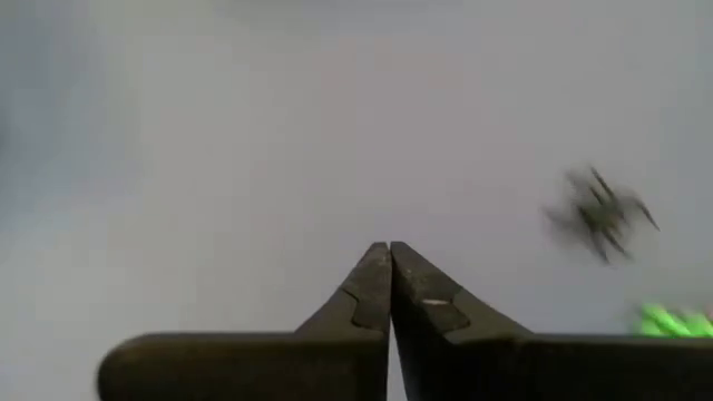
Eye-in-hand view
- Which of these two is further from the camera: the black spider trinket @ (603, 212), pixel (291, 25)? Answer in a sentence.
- Of the two, the black spider trinket @ (603, 212) and pixel (291, 25), the farther is pixel (291, 25).
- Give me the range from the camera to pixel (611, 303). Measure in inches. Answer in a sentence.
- The z-distance from the camera to pixel (611, 303) is 5.2 in.
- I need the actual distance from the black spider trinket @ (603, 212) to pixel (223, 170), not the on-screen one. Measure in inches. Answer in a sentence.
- The black spider trinket @ (603, 212) and pixel (223, 170) are 6.2 in apart.
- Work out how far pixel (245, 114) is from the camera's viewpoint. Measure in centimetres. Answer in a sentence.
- Along the camera's viewing axis, pixel (245, 114) is 16.5 cm out.
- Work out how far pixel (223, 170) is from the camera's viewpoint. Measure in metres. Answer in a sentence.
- Seen from the camera, pixel (223, 170) lies at a depth of 0.164 m.
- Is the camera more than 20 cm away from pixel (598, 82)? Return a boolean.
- false
